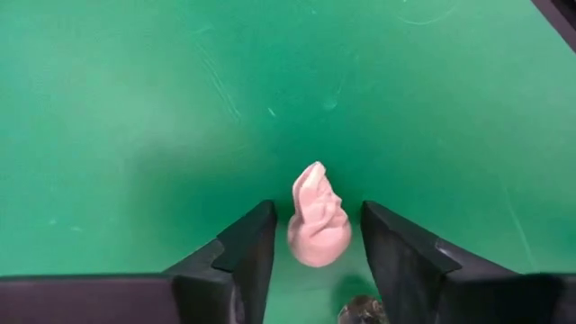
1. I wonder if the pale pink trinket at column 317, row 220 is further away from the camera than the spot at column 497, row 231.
No.
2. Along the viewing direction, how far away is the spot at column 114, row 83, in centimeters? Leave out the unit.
11.1
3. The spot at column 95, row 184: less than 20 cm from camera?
Yes.
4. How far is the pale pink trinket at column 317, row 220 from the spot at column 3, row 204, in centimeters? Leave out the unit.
12.1
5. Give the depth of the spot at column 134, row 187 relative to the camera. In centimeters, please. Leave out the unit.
11.4
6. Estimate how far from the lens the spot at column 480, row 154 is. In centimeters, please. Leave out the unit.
12.0
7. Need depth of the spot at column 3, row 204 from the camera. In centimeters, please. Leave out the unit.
11.2
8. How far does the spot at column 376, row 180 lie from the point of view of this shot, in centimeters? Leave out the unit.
11.8
